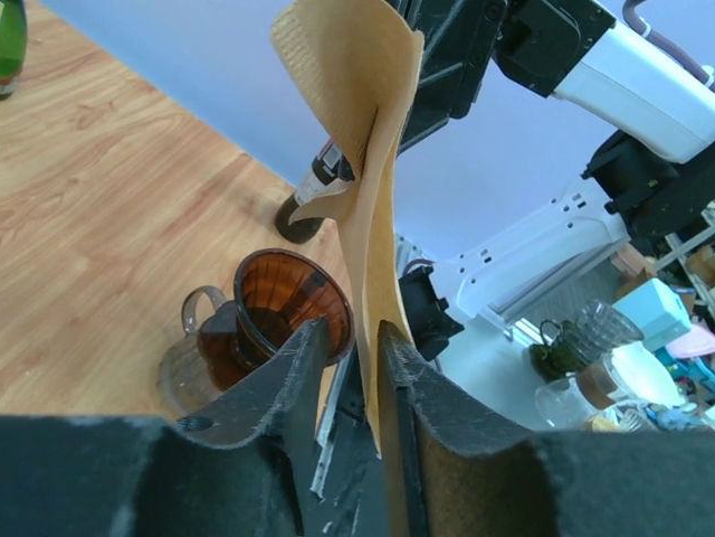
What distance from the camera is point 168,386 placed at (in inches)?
16.58

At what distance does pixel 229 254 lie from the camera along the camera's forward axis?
604 mm

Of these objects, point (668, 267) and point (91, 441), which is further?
point (668, 267)

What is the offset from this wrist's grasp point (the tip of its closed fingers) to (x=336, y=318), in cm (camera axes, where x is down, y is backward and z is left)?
(2.3, -25.8, 1.4)

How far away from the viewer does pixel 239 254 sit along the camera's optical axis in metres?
0.615

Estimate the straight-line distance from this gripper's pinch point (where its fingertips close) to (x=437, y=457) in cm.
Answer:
9.2

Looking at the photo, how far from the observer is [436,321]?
20.76 inches

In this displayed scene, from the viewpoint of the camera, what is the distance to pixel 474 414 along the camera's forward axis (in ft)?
0.258

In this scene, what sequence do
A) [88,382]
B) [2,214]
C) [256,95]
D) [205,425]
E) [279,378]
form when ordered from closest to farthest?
[205,425] < [279,378] < [88,382] < [2,214] < [256,95]

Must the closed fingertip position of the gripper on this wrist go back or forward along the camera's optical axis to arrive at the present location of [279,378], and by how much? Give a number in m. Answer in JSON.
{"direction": "back", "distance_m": 0.053}

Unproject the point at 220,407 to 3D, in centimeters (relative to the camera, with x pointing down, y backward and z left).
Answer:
(2.4, -8.2, 2.3)

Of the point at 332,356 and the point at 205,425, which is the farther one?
the point at 332,356

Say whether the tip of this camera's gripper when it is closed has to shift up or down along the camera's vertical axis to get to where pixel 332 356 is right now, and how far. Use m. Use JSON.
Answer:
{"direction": "down", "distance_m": 0.048}

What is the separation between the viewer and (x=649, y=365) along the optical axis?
832mm

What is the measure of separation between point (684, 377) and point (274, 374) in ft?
13.185

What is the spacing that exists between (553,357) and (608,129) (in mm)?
390

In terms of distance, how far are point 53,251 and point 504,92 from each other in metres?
0.619

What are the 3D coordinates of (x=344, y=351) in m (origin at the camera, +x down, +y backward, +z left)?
(0.064, -0.372, 0.010)

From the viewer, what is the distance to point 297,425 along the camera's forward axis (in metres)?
0.097

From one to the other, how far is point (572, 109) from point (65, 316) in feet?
2.292

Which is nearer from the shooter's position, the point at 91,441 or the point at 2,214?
the point at 91,441

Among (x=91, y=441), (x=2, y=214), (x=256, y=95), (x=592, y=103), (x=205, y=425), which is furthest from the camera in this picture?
(x=256, y=95)

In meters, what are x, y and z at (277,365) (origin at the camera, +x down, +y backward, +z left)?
(0.021, -0.104, 0.017)

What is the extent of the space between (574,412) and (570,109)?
1.560ft

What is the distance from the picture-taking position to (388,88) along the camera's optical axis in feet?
0.465

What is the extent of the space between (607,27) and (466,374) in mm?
544

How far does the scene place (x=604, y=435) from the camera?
3.3 centimetres
